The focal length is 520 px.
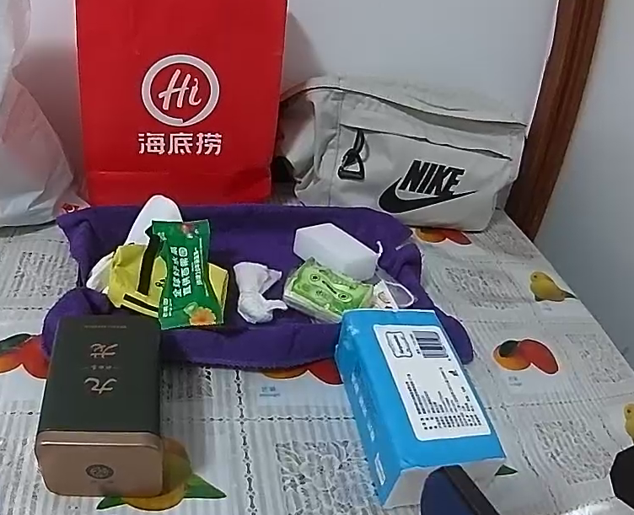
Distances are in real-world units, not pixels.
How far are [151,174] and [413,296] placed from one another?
33.3 centimetres

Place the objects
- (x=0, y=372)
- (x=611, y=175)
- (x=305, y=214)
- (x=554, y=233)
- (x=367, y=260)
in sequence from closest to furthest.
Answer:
(x=0, y=372) < (x=367, y=260) < (x=305, y=214) < (x=611, y=175) < (x=554, y=233)

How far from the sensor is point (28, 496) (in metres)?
0.28

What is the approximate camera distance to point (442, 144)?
0.66 metres

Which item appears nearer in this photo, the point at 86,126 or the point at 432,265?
the point at 86,126

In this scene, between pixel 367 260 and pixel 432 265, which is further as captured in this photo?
pixel 432 265

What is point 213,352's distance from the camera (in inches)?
16.01

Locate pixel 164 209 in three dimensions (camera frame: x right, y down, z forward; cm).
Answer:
(-15.1, -5.0, 50.4)

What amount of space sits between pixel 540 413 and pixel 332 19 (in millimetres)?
554

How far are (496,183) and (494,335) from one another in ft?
0.84

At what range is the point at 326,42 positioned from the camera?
0.69m

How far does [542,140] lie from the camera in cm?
84.2

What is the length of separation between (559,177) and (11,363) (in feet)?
2.88

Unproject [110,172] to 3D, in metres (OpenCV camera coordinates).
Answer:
(-0.243, -0.107, 0.581)

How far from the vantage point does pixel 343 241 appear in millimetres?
547

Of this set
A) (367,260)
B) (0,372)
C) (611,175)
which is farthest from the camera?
(611,175)

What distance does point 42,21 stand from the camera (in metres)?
0.55

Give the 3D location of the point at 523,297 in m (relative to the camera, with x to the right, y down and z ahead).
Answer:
(0.269, 0.043, 0.629)

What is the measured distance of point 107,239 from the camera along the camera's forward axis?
0.53m

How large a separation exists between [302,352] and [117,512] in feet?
0.67

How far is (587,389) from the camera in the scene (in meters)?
0.50

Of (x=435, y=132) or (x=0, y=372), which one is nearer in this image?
(x=0, y=372)

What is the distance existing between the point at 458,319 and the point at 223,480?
0.32 m
